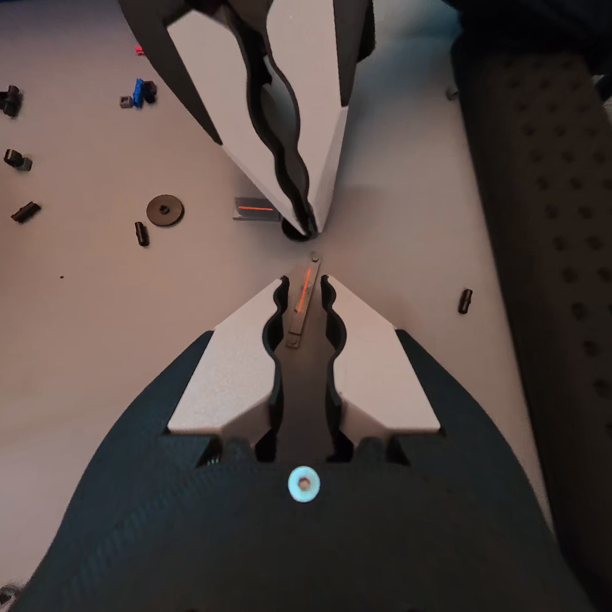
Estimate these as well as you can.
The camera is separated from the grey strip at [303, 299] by 166 mm.
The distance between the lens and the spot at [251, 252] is 173 mm.
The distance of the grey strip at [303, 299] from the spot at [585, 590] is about 208 mm.
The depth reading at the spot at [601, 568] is 126 mm.
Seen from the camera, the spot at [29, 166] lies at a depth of 180 mm.
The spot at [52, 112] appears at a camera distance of 192 mm.
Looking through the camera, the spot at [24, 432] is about 143 mm away.
